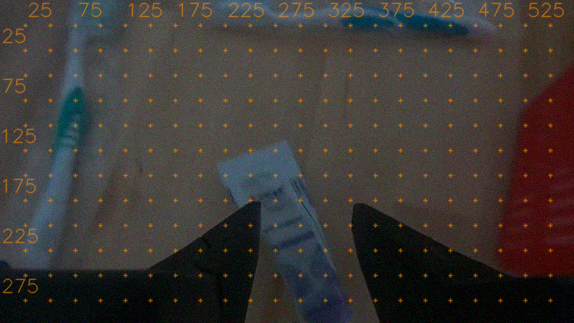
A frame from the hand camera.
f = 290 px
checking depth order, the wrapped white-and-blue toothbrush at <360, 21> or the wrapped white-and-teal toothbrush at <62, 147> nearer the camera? Out of the wrapped white-and-blue toothbrush at <360, 21> and the wrapped white-and-teal toothbrush at <62, 147>, closest to the camera is the wrapped white-and-teal toothbrush.
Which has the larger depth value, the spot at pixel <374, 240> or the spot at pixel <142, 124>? Between the spot at pixel <374, 240> and the spot at pixel <142, 124>, the more distant from the lens is the spot at pixel <142, 124>.
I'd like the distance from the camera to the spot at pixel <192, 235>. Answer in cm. By my estimate, the spot at pixel <192, 235> is 13.3 centimetres from the camera.
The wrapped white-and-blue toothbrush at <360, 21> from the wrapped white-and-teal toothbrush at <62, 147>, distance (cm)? The vector from the wrapped white-and-blue toothbrush at <360, 21> to the wrapped white-and-teal toothbrush at <62, 147> has a length of 16.4 centimetres.
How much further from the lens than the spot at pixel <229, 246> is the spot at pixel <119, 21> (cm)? The range offset of the spot at pixel <119, 21> beyond the spot at pixel <229, 246> is 9.5 centimetres.
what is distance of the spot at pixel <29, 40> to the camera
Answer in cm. The distance between the lens and the spot at pixel <29, 40> is 15.8 centimetres.
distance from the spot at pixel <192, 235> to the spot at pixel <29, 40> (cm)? The straight-line distance between the spot at pixel <192, 235> and the spot at pixel <29, 40> is 14.2 centimetres.
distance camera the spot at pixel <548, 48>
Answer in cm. The spot at pixel <548, 48> is at a depth of 17.1 centimetres.
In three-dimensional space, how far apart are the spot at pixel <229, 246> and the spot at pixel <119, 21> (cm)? As the crow flies, the spot at pixel <229, 246> to the spot at pixel <119, 21> is 16.0 centimetres.
